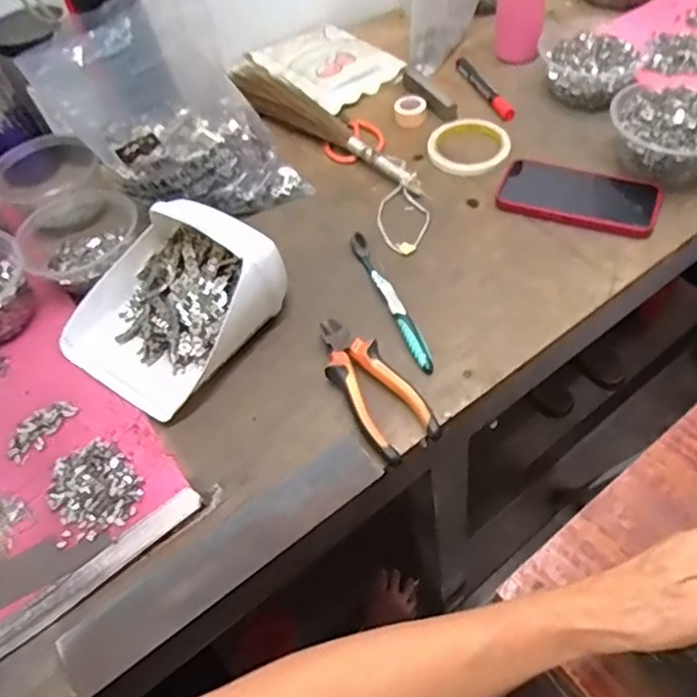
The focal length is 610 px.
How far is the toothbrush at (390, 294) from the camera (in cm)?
58.4
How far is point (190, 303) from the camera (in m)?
0.502
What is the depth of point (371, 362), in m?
0.511
